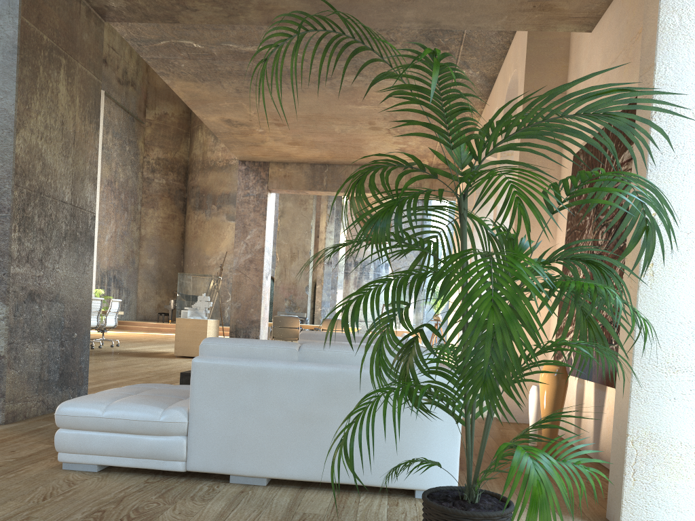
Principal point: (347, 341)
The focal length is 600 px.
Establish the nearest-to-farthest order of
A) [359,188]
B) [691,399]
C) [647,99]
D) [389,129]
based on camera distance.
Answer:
[647,99] < [359,188] < [691,399] < [389,129]

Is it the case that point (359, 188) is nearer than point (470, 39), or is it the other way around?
point (359, 188)

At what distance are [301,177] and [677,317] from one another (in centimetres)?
977

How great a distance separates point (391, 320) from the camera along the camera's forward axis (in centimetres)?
208

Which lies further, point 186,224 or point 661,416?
point 186,224

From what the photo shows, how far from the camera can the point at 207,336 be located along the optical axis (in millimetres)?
10883

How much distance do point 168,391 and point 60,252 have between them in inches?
74.5

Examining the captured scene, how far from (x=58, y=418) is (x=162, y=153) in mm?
25528

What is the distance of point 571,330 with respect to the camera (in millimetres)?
4493

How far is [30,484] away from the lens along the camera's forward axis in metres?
2.78

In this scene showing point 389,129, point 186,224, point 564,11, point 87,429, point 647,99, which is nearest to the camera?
point 647,99

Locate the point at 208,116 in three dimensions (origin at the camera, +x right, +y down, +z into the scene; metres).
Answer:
(-2.12, -3.44, 9.13)

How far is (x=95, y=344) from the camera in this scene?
1330cm

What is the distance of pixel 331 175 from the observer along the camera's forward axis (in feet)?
37.8

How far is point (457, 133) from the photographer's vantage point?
1.80m

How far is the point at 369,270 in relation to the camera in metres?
24.9

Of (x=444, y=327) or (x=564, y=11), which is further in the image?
(x=444, y=327)

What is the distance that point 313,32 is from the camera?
20.6 feet

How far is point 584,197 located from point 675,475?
252 centimetres

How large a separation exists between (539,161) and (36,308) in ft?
14.4

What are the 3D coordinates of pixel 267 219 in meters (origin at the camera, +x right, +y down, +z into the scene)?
(-1.58, -2.39, 11.70)

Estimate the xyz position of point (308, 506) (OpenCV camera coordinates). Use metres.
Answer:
(-0.18, 0.75, 2.69)

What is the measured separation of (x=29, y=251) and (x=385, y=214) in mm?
3323
